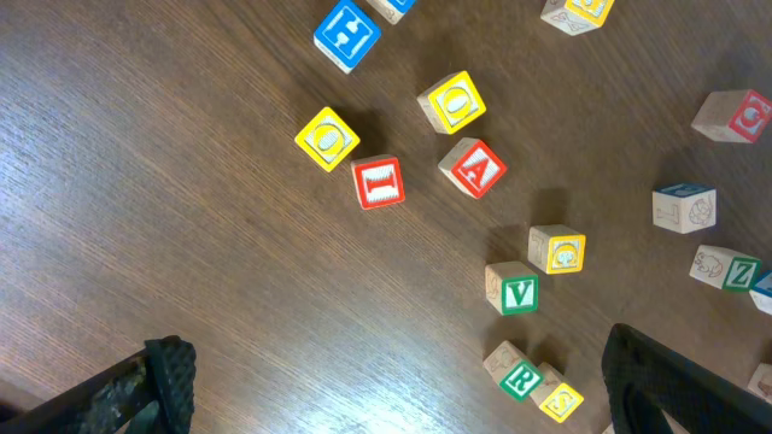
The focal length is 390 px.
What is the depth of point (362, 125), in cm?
28.0
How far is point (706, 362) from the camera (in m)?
0.387
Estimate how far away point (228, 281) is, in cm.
29.2
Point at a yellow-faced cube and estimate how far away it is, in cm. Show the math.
Position in the image: (326, 139)
Edges: (310, 122), (344, 156)
Apparent span = √((344 − 310)² + (156 − 122)²) = 48 px
Physical span ≈ 3.0 cm
Depth = focal length × physical span / apparent span = 390 × 3.0 / 48 = 24.4 cm
